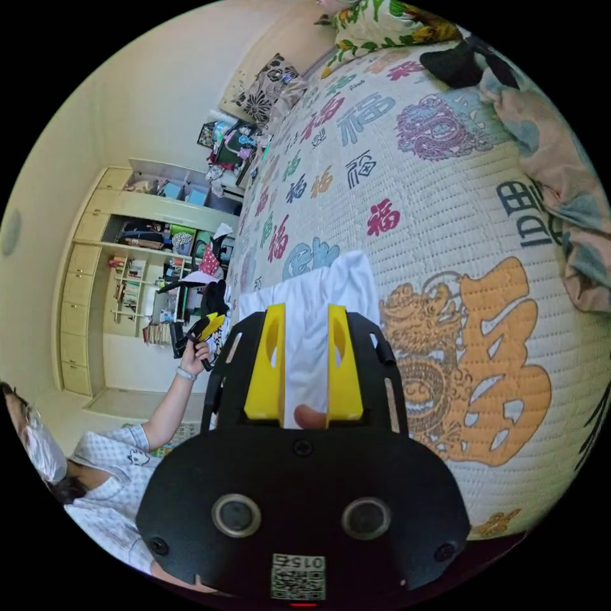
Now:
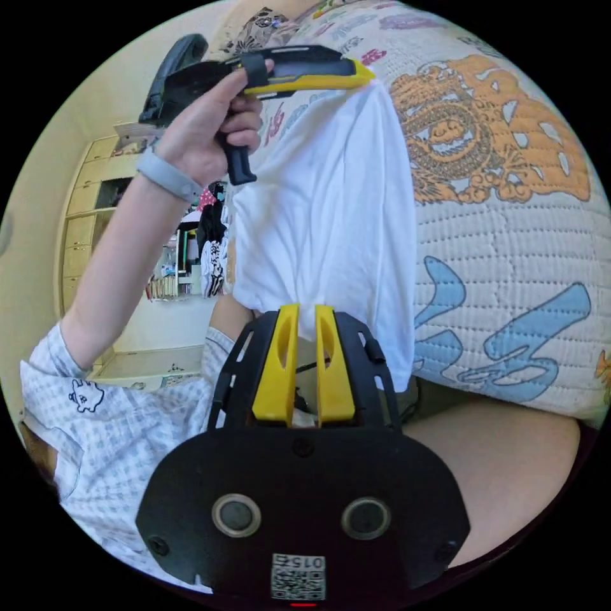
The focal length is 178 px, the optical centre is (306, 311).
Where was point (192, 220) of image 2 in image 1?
[194, 281]
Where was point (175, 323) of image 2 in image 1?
[170, 369]
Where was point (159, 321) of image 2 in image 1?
[154, 365]
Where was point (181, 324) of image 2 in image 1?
[176, 371]
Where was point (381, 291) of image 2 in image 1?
hidden
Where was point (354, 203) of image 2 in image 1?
hidden
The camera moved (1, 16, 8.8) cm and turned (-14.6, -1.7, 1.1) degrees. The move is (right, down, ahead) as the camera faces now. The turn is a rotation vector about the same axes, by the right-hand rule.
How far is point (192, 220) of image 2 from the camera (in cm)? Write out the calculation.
Same point in image 1: (194, 281)
Lens distortion: too large to triangulate
Depth: about 114.3 cm
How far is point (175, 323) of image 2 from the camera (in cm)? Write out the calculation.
Same point in image 1: (170, 369)
Lens distortion: too large to triangulate
Depth: about 242.2 cm
